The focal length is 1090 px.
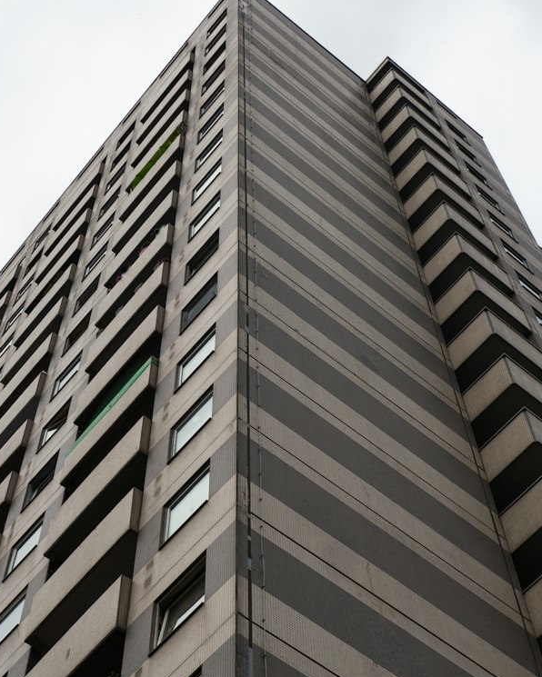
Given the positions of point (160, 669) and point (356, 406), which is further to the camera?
point (356, 406)

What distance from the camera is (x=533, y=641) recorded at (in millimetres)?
22490

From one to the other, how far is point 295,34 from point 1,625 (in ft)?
100.0

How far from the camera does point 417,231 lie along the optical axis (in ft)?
121

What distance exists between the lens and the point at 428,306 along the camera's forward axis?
108 ft

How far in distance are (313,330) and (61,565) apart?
7.62 m

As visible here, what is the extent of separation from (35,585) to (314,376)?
25.4ft

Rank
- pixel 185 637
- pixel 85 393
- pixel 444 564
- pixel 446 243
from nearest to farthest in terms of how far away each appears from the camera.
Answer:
pixel 185 637, pixel 444 564, pixel 85 393, pixel 446 243

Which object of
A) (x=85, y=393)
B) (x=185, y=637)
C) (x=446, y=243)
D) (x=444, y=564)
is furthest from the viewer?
(x=446, y=243)

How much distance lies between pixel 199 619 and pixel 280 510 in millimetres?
2629

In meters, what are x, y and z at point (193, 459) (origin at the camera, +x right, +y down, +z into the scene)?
(-1.50, 2.32, 21.14)

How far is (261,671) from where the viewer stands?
1611 centimetres

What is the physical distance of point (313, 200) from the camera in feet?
105

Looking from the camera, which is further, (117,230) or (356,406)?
(117,230)

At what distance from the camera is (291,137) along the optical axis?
35.5 m

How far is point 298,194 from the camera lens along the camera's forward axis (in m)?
31.6

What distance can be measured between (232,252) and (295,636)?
36.5 ft

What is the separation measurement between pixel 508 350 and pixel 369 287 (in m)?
4.22

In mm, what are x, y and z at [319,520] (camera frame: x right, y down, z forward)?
(866, 3242, 19804)

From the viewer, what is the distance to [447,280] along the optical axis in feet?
112

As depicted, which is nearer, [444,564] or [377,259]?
[444,564]

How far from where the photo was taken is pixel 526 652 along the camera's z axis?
22.0 m

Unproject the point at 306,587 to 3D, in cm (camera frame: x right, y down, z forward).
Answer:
(57, 405, 1812)
